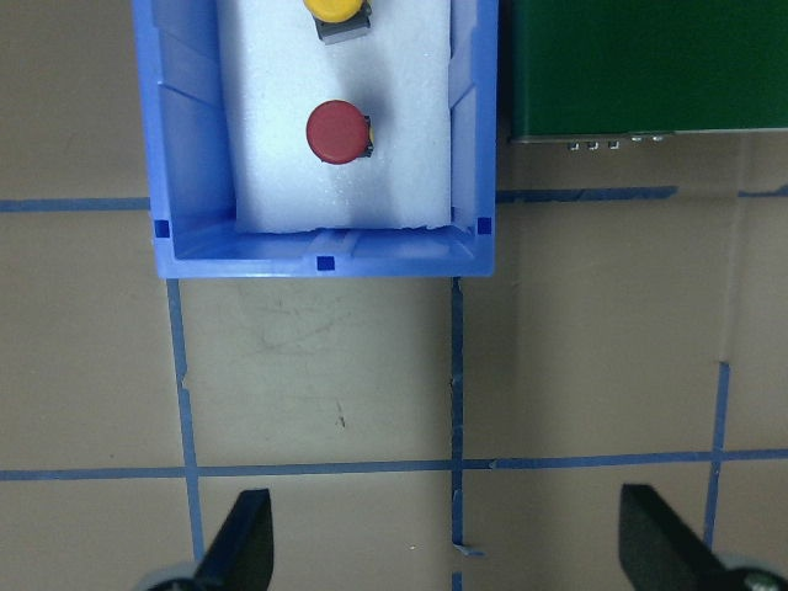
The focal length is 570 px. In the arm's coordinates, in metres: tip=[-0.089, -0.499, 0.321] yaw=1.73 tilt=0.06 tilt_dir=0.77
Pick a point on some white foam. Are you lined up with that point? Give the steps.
White foam: at (280, 70)
Going straight down, the gripper lands at: (402, 303)
Offset right in the image ≈ -0.086 m
Offset up in the image ≈ 0.182 m
Image right, in the arm's axes = (cos(yaw), sin(yaw)) = (cos(1.73), sin(1.73)) = (-0.159, 0.987)
Image up, in the arm's axes = (-sin(yaw), cos(yaw)) = (-0.987, -0.159)
Move = offset right · image right + offset up · image up = -0.086 · (-0.159, 0.987) + 0.182 · (-0.987, -0.159) = (-0.166, -0.114) m
Target = tip + move = (-0.089, -0.499) + (-0.166, -0.114) = (-0.255, -0.613) m
Length of the move = √((-0.166)² + (-0.114)²) = 0.201 m
Lined up (within 0.02 m)? 0.201 ≥ 0.02, so no
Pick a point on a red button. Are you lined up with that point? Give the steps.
Red button: at (337, 128)
Going straight down, the gripper lands at: (402, 303)
Offset right in the image ≈ -0.041 m
Offset up in the image ≈ 0.130 m
Image right, in the arm's axes = (cos(yaw), sin(yaw)) = (cos(1.73), sin(1.73)) = (-0.159, 0.987)
Image up, in the arm's axes = (-sin(yaw), cos(yaw)) = (-0.987, -0.159)
Move = offset right · image right + offset up · image up = -0.041 · (-0.159, 0.987) + 0.130 · (-0.987, -0.159) = (-0.122, -0.061) m
Target = tip + move = (-0.089, -0.499) + (-0.122, -0.061) = (-0.211, -0.560) m
Length of the move = √((-0.122)² + (-0.061)²) = 0.136 m
Lined up (within 0.02 m)? 0.136 ≥ 0.02, so no
